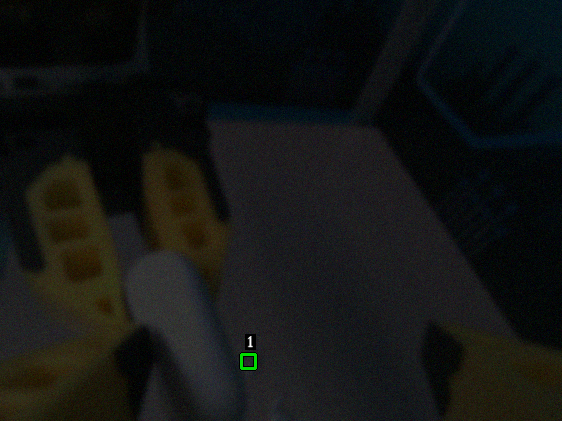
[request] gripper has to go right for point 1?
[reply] no
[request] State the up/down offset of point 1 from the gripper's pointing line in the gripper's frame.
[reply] down 26.4 centimeters
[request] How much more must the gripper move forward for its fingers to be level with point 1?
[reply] 21.8 centimeters
